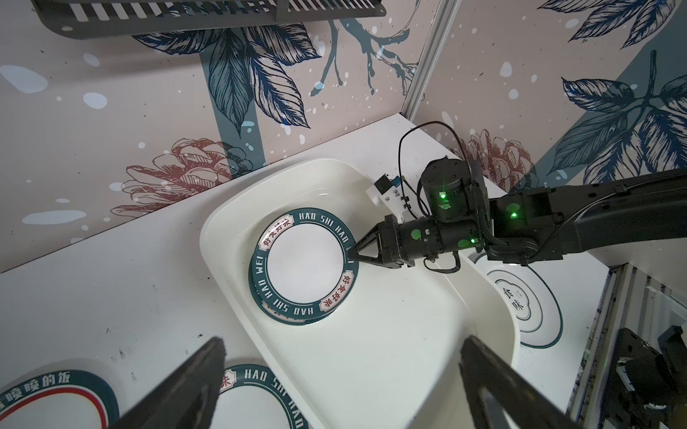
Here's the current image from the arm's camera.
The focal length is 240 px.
I'd like to know the width of the HAO SHI HAO WEI plate seen at (304,274). Use centimetres. Round it. Answer in a sentence. Measured across, the HAO SHI HAO WEI plate seen at (304,274) comes to 18cm.
Could you work out the distance between the teal-banded plate seen at (256,404) and the HAO SHI HAO WEI plate seen at (304,274) in centimetres? Round it. Reply in plain English. Straight-line distance, the teal-banded plate seen at (256,404) to the HAO SHI HAO WEI plate seen at (304,274): 18cm.
